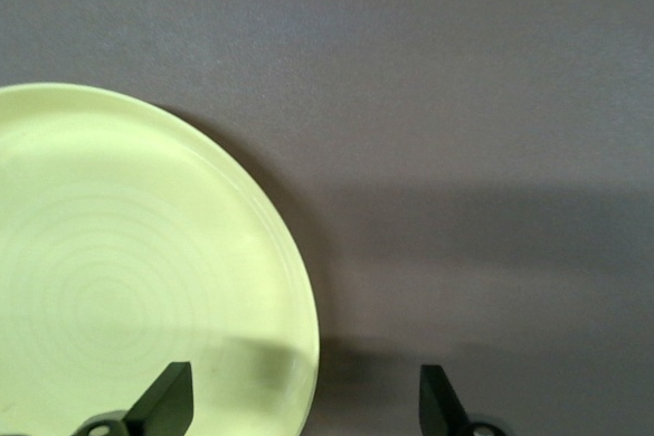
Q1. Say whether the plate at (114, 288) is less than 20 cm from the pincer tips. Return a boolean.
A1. true

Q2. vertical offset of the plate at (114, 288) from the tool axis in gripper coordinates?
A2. up 3.2 cm

